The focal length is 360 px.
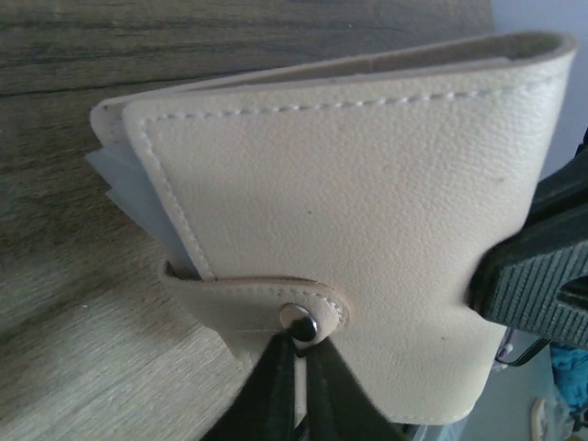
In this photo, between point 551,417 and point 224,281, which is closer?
point 224,281

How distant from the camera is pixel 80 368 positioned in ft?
0.378

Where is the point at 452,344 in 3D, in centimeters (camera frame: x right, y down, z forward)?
(3.7, 2.9, 8.5)

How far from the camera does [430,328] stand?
0.082m

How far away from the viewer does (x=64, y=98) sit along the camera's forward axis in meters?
0.116

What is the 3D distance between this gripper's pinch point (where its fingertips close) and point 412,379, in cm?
3.1

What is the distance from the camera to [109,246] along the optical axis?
124 millimetres

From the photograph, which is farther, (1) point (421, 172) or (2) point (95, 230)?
(2) point (95, 230)

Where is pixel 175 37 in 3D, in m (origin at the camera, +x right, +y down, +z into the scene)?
(-0.050, -0.077, 0.147)

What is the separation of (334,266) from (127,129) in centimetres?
4.7

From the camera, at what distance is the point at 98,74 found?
124mm

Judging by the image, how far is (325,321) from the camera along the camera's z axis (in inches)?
3.18

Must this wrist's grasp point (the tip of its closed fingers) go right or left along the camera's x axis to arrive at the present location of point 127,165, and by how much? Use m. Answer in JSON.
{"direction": "left", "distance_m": 0.034}

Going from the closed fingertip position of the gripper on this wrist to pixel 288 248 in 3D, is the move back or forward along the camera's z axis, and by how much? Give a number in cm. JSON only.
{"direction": "back", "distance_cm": 2.1}

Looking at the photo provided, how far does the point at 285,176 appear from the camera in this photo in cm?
6.4

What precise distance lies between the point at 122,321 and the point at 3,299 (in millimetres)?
35

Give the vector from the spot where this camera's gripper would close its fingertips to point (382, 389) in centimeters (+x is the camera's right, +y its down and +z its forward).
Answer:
(2.3, 1.2, 0.6)

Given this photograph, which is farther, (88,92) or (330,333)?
(88,92)

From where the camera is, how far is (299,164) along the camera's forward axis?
2.45 inches

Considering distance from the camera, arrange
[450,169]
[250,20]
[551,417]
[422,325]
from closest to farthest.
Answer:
[450,169], [422,325], [250,20], [551,417]

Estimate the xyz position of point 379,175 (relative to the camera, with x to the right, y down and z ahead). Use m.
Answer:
(0.014, -0.008, 0.061)

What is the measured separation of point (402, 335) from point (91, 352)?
0.100 meters

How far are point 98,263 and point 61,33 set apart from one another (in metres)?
0.076

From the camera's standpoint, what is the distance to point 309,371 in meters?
0.074

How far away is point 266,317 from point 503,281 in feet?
0.170

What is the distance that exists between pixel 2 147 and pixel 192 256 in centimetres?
7.3

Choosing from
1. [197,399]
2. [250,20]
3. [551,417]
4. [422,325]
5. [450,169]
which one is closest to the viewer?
[450,169]
